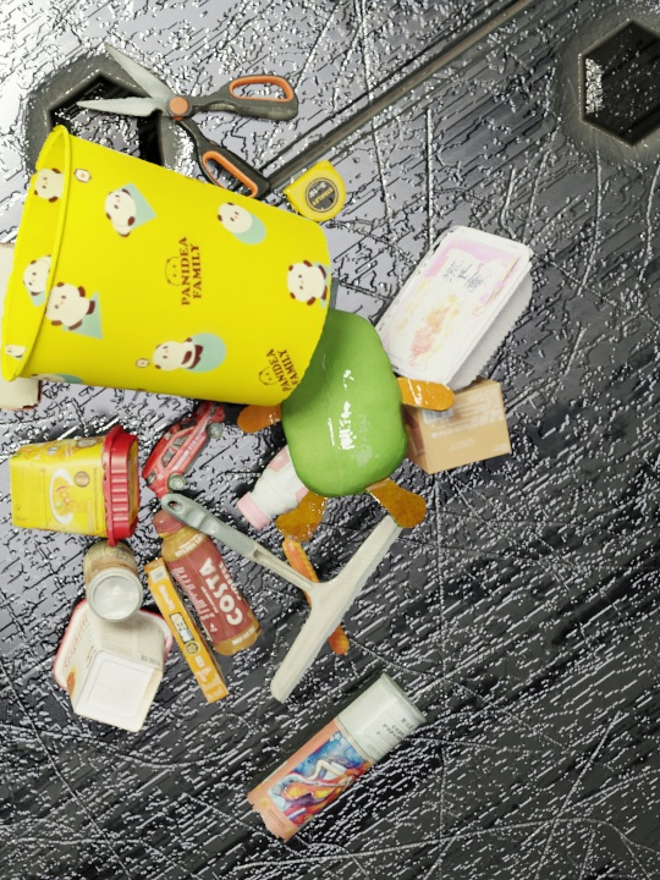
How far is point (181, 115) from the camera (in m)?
1.13
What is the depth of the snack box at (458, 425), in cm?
120.9
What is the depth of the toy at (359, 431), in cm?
113.6
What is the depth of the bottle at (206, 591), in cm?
123.2
